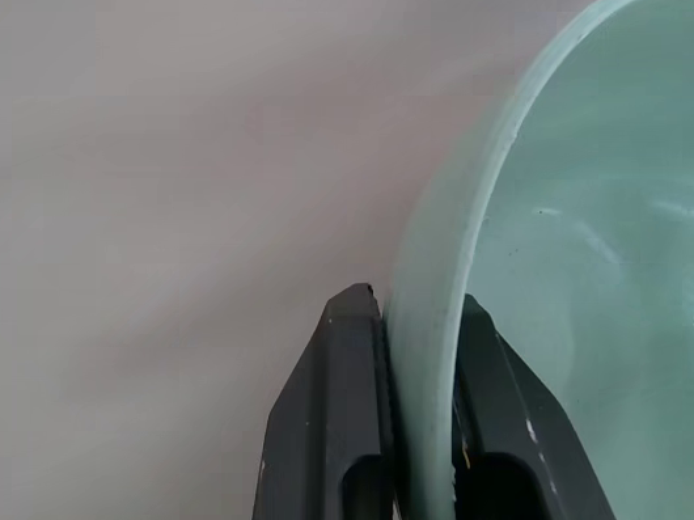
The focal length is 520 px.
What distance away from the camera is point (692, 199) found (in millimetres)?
134

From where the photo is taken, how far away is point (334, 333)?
7.2cm

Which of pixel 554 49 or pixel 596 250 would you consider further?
pixel 596 250

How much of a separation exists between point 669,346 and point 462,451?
0.105 meters

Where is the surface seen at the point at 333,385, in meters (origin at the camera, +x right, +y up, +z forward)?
(-0.002, -0.016, 0.065)

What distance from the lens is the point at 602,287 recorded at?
13.3 cm

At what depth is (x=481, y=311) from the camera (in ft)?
0.246

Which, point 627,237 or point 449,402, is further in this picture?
point 627,237

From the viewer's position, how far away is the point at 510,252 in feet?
0.408

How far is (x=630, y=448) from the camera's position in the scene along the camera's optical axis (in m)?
0.135

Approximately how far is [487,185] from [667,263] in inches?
4.04

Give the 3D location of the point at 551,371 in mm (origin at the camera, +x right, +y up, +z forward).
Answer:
(52, -28, 131)

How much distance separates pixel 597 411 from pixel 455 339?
9.2cm

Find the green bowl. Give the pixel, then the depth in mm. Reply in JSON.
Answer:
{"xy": [609, 269], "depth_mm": 133}

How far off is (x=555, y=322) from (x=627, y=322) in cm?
2.1

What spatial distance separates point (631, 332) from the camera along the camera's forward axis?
136 mm

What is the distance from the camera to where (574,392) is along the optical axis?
133 millimetres
